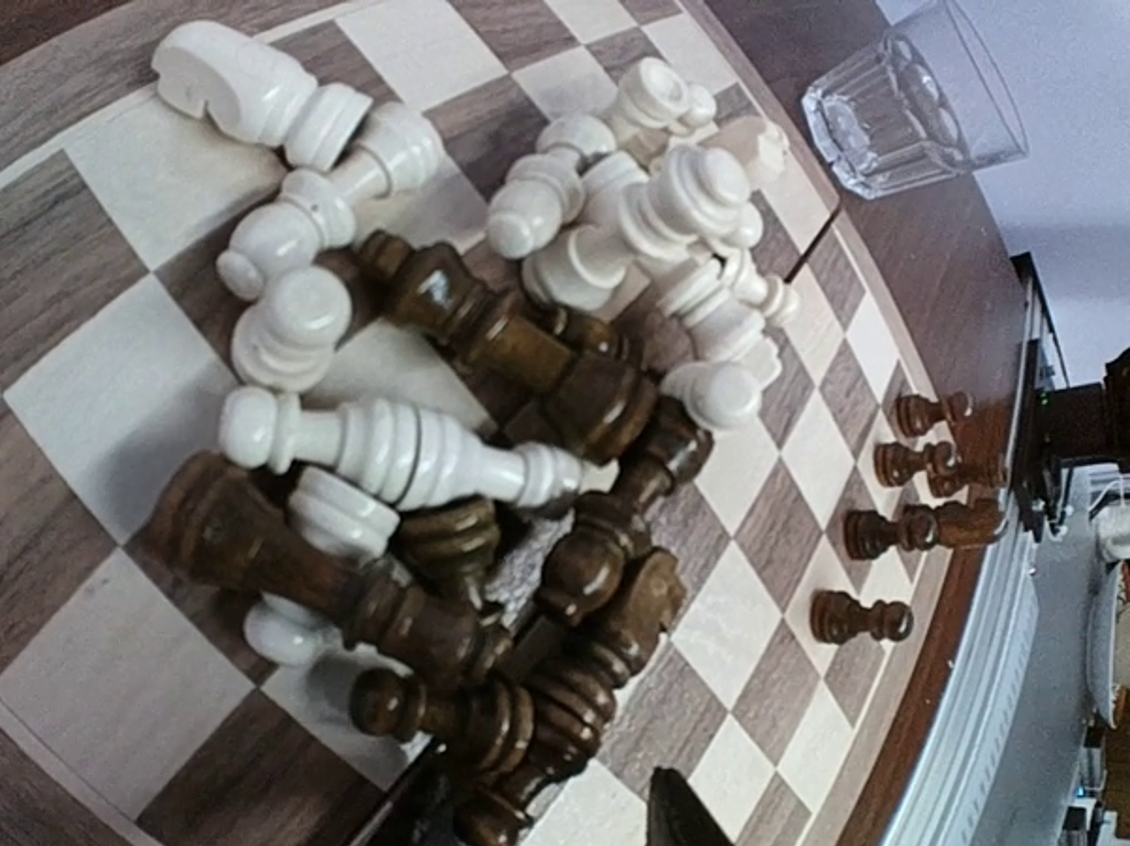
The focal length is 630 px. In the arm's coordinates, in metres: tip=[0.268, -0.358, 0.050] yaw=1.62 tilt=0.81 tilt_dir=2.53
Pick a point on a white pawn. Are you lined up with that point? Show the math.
White pawn: at (397, 155)
Spot straight below the gripper: (552, 798)
Error right in the image ≈ -0.032 m
Error up in the image ≈ 0.102 m
Image right, in the arm's axes = (cos(yaw), sin(yaw)) = (cos(1.62), sin(1.62)) = (-0.049, 0.999)
Image up, in the arm's axes = (-sin(yaw), cos(yaw)) = (-0.999, -0.049)
Move = error right × image right + error up × image up = -0.032 × (-0.049, 0.999) + 0.102 × (-0.999, -0.049) = (-0.100, -0.037) m
New position = tip + move = (0.268, -0.358) + (-0.100, -0.037) = (0.168, -0.395) m
Distance to move = √((-0.100)² + (-0.037)²) = 0.107 m
Lined up (within 0.02 m)? 0.107 ≥ 0.02, so no
